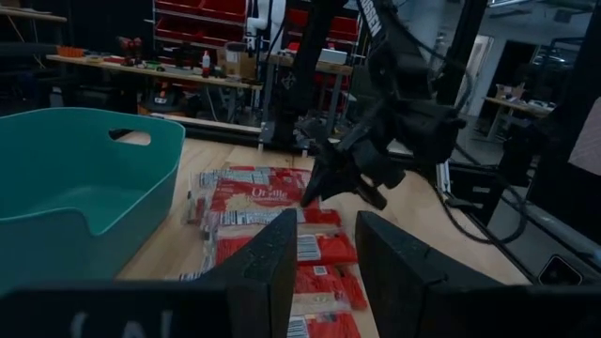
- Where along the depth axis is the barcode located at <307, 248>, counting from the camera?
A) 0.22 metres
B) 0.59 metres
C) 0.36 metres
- C
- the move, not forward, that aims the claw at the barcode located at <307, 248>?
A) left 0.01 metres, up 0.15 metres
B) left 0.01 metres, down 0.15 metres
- B
